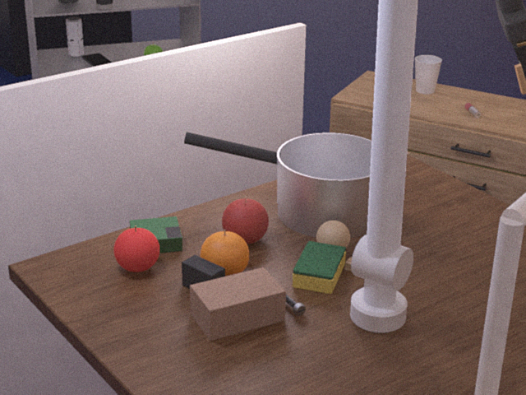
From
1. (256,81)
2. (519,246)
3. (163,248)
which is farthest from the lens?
(256,81)

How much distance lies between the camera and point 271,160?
171.7 cm

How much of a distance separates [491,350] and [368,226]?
0.30 metres

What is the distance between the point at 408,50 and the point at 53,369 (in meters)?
1.23

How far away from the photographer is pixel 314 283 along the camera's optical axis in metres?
1.52

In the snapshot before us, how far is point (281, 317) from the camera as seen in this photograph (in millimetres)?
1450

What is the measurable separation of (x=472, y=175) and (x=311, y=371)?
1.55 metres

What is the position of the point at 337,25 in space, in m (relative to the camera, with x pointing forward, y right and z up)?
(5.305, 0.409, 0.946)

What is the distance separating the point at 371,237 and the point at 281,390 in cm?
25.3

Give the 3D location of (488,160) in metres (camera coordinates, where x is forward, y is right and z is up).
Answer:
(2.724, 0.636, 0.105)

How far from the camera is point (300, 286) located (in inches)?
60.31

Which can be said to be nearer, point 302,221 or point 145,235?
point 145,235

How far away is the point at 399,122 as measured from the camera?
1284 millimetres

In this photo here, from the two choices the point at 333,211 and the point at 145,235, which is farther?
the point at 333,211

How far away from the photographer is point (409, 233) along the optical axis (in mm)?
1701

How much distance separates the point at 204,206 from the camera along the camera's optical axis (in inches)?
70.00

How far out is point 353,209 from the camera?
1.66 metres

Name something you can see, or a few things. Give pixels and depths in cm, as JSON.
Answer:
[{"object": "box", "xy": [237, 303], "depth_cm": 140.2}, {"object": "pot", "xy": [309, 193], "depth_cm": 164.9}]
